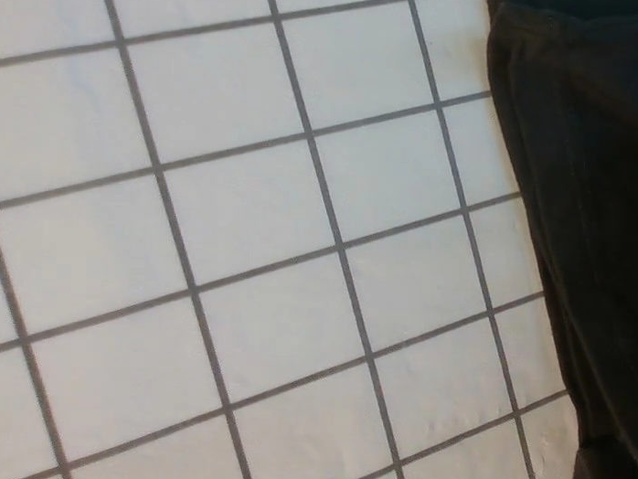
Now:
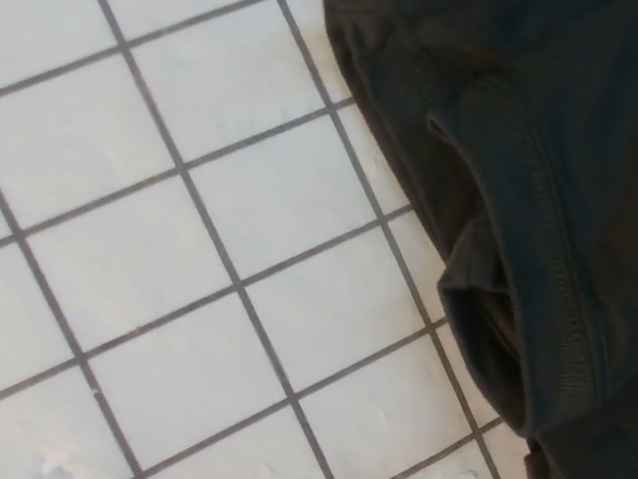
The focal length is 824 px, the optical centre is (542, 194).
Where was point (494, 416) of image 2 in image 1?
out of view
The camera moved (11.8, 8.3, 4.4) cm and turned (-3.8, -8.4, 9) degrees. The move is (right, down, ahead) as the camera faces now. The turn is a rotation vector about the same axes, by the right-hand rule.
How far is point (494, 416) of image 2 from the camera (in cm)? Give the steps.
Same point in image 1: out of view, so can't triangulate
Depth by eye: about 27.7 cm
